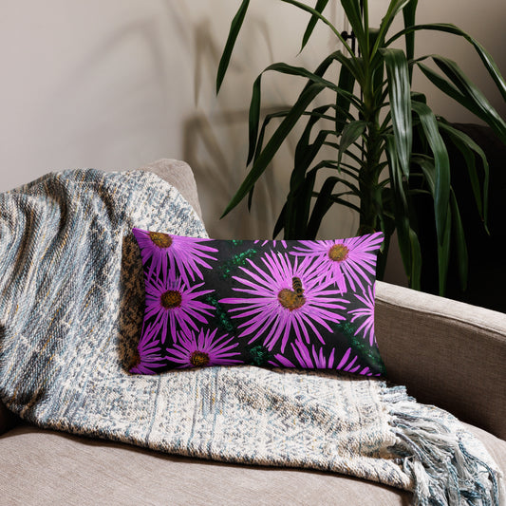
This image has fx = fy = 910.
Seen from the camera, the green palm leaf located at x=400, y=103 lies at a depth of 2.15 metres.
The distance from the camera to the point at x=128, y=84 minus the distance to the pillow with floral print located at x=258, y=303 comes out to 0.59 metres.
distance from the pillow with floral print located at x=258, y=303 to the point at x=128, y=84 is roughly 0.89 metres
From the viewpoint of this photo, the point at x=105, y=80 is 2.41 metres away.
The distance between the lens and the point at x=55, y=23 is 2.26 metres.
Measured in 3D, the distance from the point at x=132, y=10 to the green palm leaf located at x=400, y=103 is 0.78 metres.
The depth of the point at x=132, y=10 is 2.43 metres.
